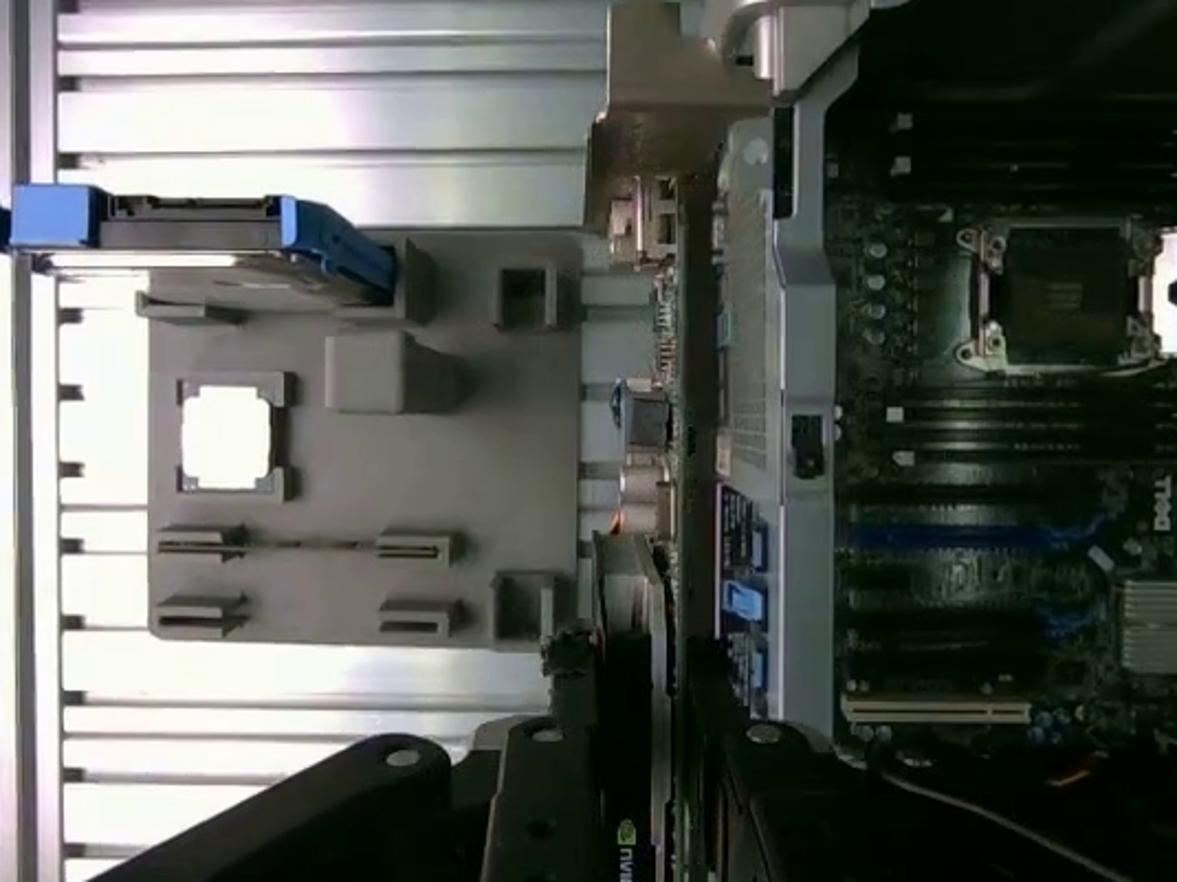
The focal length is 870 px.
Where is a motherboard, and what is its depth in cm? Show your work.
Position in the image: (1068, 276)
Edge pixels: (1061, 104), (1061, 742)
Size in pixels = 742 - 104 = 638 px
Real size ≈ 30.7 cm
Depth = focal length × real size / size in pixels = 870 × 30.7 / 638 = 41.9 cm
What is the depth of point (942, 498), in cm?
41.6
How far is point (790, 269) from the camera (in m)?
0.274
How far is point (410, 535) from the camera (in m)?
0.414
